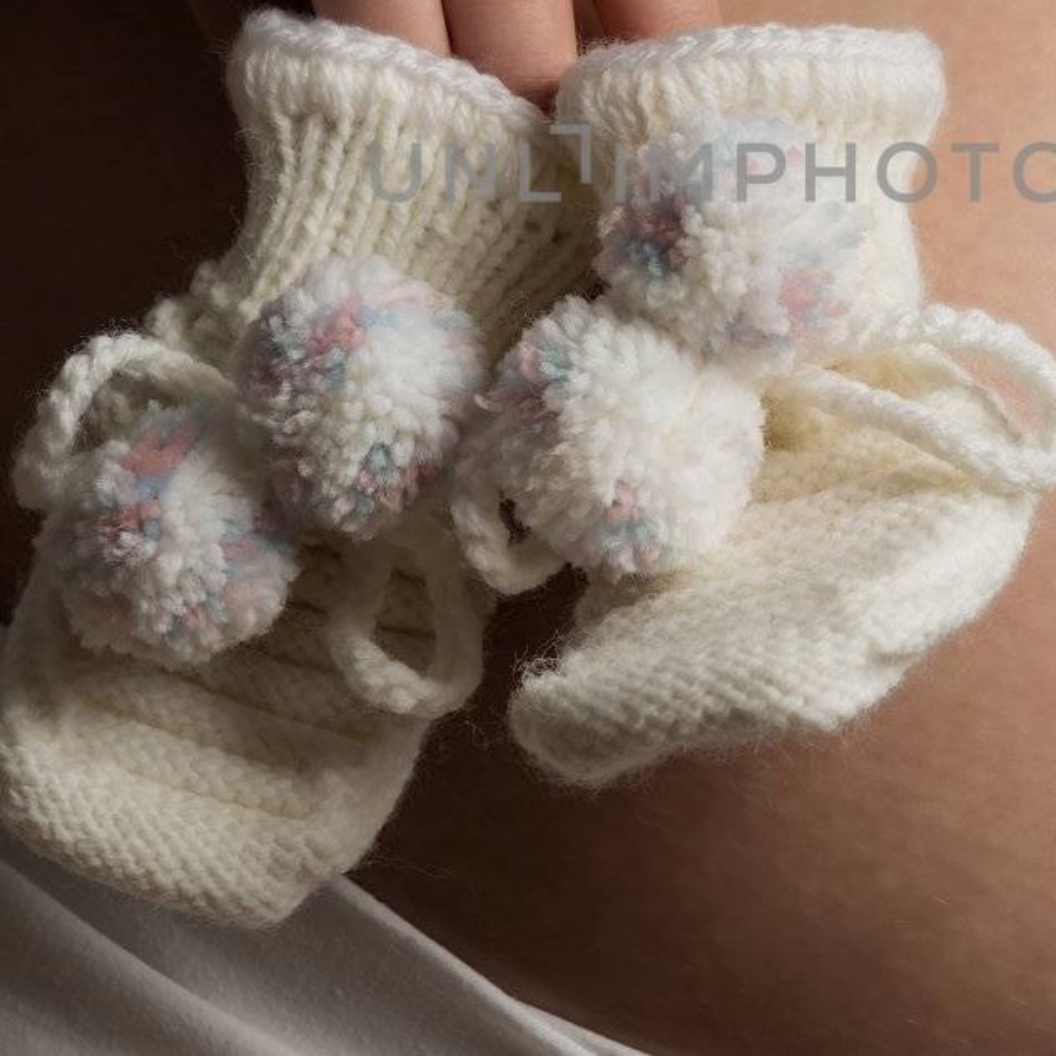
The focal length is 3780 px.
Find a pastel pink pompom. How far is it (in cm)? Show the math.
Pixel: (619, 441)
Opposite edges: (498, 375), (742, 508)
Size in pixels = sqrt((742 - 498)^2 + (508 - 375)^2) = 278 px
Actual size: about 3.7 cm
Distance from the camera = focal length * actual size / size in pixels = 3780 * 3.7 / 278 = 50.3 cm
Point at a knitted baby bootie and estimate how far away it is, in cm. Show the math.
Pixel: (276, 485)
Opposite edges: (132, 894), (428, 60)
Size in pixels = sqrt((428 - 132)^2 + (894 - 60)^2) = 885 px
Actual size: about 12.4 cm
Distance from the camera = focal length * actual size / size in pixels = 3780 * 12.4 / 885 = 53.0 cm
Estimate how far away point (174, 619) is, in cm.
51.1
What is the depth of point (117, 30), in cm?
60.5
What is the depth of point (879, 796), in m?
0.586
